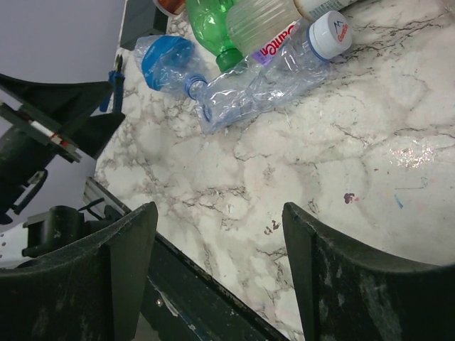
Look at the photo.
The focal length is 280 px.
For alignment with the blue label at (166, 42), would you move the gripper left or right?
Left, as far as I can tell.
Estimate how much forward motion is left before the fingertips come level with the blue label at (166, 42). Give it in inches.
13.5 inches in the pointing direction.
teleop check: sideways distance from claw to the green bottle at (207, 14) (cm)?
Close to 1.7 centimetres to the left.
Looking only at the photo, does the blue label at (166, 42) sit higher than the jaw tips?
Yes.
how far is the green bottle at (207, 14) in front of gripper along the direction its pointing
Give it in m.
Around 0.252 metres forward.
